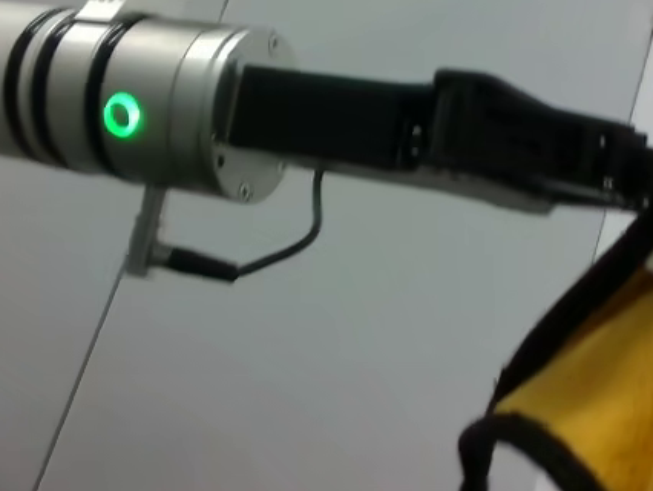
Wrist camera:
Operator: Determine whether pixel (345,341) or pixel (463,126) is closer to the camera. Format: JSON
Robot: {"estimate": "pixel (463,126)"}
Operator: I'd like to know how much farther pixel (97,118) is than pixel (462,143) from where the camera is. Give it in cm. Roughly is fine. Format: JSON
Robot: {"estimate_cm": 6}
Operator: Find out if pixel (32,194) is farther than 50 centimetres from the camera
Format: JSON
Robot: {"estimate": true}
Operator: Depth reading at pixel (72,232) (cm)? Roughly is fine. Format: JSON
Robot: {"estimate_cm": 64}
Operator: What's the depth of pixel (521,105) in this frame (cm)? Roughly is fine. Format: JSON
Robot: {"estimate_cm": 26}
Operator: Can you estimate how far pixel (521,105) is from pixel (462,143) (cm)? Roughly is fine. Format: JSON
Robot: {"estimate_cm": 2}
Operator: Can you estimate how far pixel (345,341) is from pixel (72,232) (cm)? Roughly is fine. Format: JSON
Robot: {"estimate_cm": 22}
